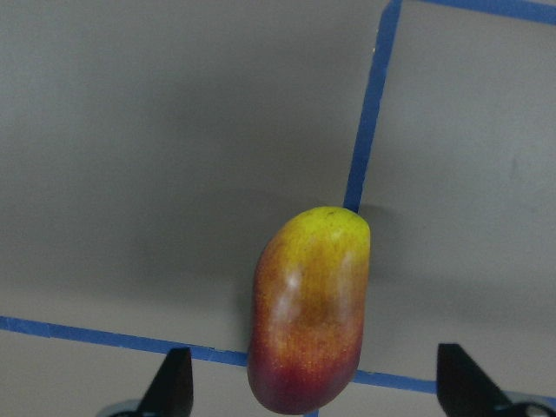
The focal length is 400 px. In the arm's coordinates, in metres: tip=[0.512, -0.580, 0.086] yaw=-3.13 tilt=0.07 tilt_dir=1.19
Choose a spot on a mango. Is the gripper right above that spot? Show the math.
Mango: pixel (311, 271)
Going straight down, the gripper lands at: (308, 317)
Offset right in the picture: about 0.001 m
Offset up in the picture: about 0.022 m
Picture right, in the arm's axes = (cos(yaw), sin(yaw)) = (cos(-3.13), sin(-3.13)) = (-1.000, -0.012)
Picture up, in the arm's axes = (-sin(yaw), cos(yaw)) = (0.012, -1.000)
Move = offset right * picture right + offset up * picture up = 0.001 * (-1.000, -0.012) + 0.022 * (0.012, -1.000) = (-0.001, -0.022) m
Goal = tip + move = (0.512, -0.580) + (-0.001, -0.022) = (0.511, -0.602) m
Length of the move = sqrt((-0.001)^2 + (-0.022)^2) = 0.022 m
Lined up (within 0.02 m)? 0.022 >= 0.02, so no
